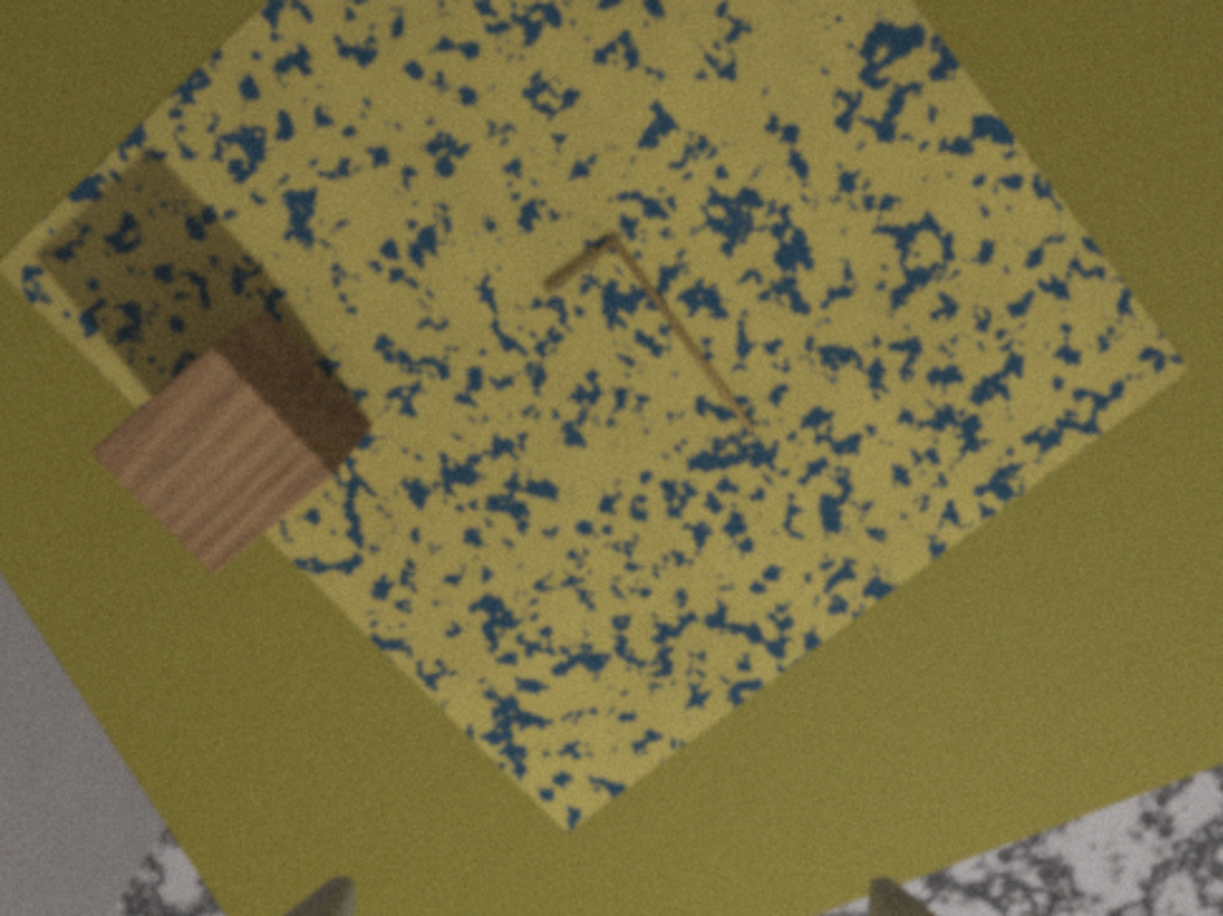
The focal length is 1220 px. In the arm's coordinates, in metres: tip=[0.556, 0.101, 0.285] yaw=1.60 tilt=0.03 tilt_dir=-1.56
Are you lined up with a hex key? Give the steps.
Hex key: at (666, 314)
Going straight down, the gripper lands at: (642, 374)
Offset right in the image ≈ 0.008 m
Offset up in the image ≈ 0.023 m
Image right, in the arm's axes = (cos(yaw), sin(yaw)) = (cos(1.60), sin(1.60)) = (-0.029, 1.000)
Image up, in the arm's axes = (-sin(yaw), cos(yaw)) = (-1.000, -0.029)
Move = offset right · image right + offset up · image up = 0.008 · (-0.029, 1.000) + 0.023 · (-1.000, -0.029) = (-0.023, 0.007) m
Target = tip + move = (0.556, 0.101) + (-0.023, 0.007) = (0.533, 0.108) m
Length of the move = √((-0.023)² + 0.007²) = 0.024 m
Lined up (within 0.02 m)? 0.024 ≥ 0.02, so no
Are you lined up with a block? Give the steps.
Block: at (235, 440)
Going straight down, the gripper lands at: (642, 374)
Offset right in the image ≈ -0.127 m
Offset up in the image ≈ -0.009 m
Image right, in the arm's axes = (cos(yaw), sin(yaw)) = (cos(1.60), sin(1.60)) = (-0.029, 1.000)
Image up, in the arm's axes = (-sin(yaw), cos(yaw)) = (-1.000, -0.029)
Move = offset right · image right + offset up · image up = -0.127 · (-0.029, 1.000) + (-0.009) · (-1.000, -0.029) = (0.013, -0.127) m
Target = tip + move = (0.556, 0.101) + (0.013, -0.127) = (0.569, -0.026) m
Length of the move = √(0.013² + (-0.127)²) = 0.128 m
Lined up (within 0.02 m)? 0.128 ≥ 0.02, so no
